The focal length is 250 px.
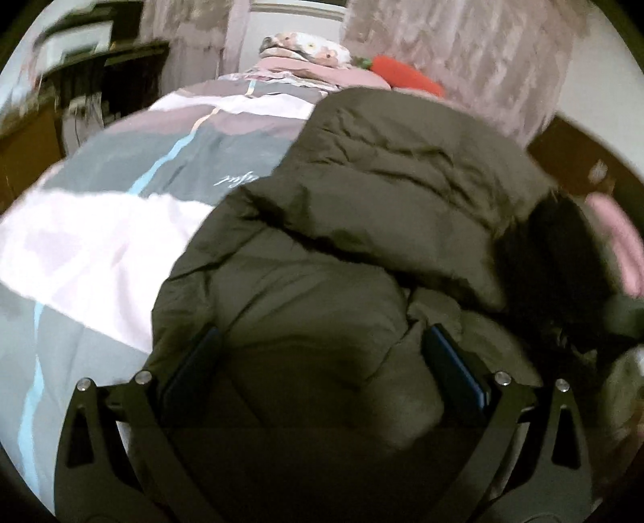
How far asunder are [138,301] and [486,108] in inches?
74.30

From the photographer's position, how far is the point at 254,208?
138 millimetres

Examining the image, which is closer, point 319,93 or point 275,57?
point 319,93

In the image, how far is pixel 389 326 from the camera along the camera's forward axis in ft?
0.344

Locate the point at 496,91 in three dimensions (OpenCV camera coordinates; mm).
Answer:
(1159, -1088, 1062)

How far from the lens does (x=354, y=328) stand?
103 mm

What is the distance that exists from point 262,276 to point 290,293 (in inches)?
0.70

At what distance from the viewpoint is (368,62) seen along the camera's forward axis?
103.5 centimetres

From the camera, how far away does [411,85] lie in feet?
3.452

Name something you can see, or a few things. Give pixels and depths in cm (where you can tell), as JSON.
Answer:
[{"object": "olive-green puffer jacket", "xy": [362, 193]}, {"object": "bedspread", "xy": [120, 225], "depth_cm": 15.0}, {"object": "orange plush carrot", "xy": [407, 77], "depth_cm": 104.0}]

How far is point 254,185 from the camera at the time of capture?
0.436 ft

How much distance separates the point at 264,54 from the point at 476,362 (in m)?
1.326

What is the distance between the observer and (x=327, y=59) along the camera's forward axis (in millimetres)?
848

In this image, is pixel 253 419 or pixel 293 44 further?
pixel 293 44

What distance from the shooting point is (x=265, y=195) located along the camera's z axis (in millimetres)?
131

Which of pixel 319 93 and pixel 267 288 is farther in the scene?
pixel 319 93

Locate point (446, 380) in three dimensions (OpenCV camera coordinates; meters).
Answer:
(0.048, 0.048, 0.077)

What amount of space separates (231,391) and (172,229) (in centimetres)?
13.2
